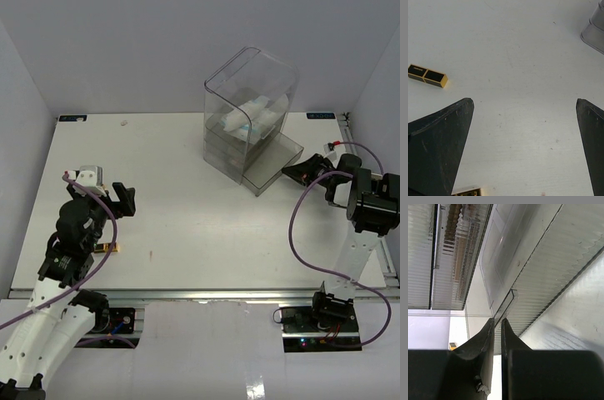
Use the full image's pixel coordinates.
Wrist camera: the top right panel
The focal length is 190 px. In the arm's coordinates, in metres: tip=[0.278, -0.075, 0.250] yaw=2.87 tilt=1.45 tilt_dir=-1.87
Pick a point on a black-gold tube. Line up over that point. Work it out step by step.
Black-gold tube: at (426, 75)
Where the gripper would land: (503, 158)
Error right in the image ≈ -0.165 m
Error up in the image ≈ 0.142 m
Image right, in the arm's axes = (cos(yaw), sin(yaw)) = (cos(2.87), sin(2.87)) = (-0.963, 0.268)
Image up, in the arm's axes = (-sin(yaw), cos(yaw)) = (-0.268, -0.963)
Move = error right × image right + error up × image up = -0.165 × (-0.963, 0.268) + 0.142 × (-0.268, -0.963) = (0.121, -0.181) m
Goal = tip + move = (0.278, -0.075) + (0.121, -0.181) = (0.399, -0.256) m
Distance to move = √(0.121² + (-0.181)²) = 0.218 m
Lined up already (within 0.02 m)? 0.218 ≥ 0.02, so no
